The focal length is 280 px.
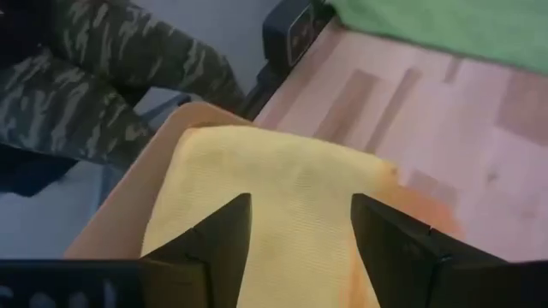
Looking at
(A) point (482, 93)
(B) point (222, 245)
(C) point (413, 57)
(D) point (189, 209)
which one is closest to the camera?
(B) point (222, 245)

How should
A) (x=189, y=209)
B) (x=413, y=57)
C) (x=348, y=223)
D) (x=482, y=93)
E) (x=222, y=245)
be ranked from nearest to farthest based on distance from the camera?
1. (x=222, y=245)
2. (x=348, y=223)
3. (x=189, y=209)
4. (x=482, y=93)
5. (x=413, y=57)

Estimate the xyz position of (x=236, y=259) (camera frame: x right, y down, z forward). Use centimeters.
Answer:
(-1.1, 3.1, 8.2)

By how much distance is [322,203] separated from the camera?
0.510 ft

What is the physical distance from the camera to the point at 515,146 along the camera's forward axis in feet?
0.767

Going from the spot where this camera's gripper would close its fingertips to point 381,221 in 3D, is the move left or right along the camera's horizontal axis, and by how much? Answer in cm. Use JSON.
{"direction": "right", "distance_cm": 2.0}

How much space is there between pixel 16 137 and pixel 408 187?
0.741 metres

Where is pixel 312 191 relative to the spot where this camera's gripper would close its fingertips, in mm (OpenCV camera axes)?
(10, 1, 48)

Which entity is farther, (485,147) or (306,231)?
(485,147)

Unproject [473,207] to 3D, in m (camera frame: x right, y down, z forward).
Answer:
(0.155, 0.040, 0.214)

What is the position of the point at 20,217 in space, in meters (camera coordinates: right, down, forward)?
(-1.007, 0.245, 1.089)

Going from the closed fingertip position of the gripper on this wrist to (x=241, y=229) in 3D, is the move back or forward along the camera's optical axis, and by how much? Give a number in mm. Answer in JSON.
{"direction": "back", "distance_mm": 23}

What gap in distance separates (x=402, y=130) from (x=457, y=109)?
5.9 cm

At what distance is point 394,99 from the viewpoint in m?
0.260

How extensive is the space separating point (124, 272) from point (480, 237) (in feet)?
0.809

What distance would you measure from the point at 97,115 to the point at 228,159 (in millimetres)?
546

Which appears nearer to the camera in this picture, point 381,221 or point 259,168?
point 381,221

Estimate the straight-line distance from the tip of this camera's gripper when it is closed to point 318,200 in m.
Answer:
0.049

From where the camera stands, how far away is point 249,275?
0.163 m

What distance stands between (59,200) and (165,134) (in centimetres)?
123.2

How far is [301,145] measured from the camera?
0.518 feet

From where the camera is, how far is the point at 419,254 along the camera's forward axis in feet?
0.207

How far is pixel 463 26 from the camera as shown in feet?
0.951

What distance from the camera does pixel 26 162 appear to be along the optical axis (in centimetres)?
63.6

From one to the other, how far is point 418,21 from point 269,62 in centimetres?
17.3

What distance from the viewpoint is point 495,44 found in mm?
278

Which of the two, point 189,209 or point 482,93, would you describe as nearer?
point 189,209
